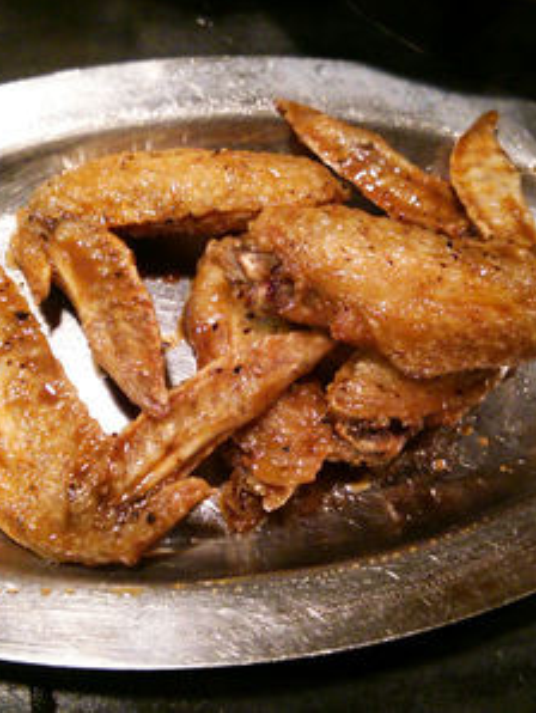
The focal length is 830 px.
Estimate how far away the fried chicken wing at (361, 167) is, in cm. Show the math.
Endpoints: (276, 102), (469, 233)
Actual size: about 7.8 cm
Apparent size = sqrt((469 - 276)^2 + (233 - 102)^2) = 233 px
Depth = focal length * actual size / apparent size = 830 * 7.8 / 233 = 27.8 cm
